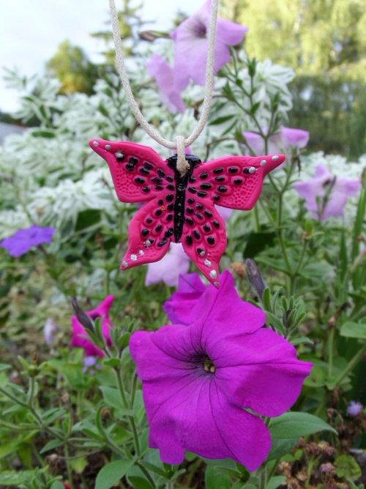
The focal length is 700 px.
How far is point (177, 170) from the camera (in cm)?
25.4
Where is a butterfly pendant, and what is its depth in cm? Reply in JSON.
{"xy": [181, 199], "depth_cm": 25.8}
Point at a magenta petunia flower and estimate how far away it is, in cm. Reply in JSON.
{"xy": [216, 380], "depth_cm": 24.3}
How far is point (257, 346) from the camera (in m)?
0.24
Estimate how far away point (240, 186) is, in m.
0.25
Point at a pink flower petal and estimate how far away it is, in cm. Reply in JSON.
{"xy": [260, 372], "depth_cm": 23.1}
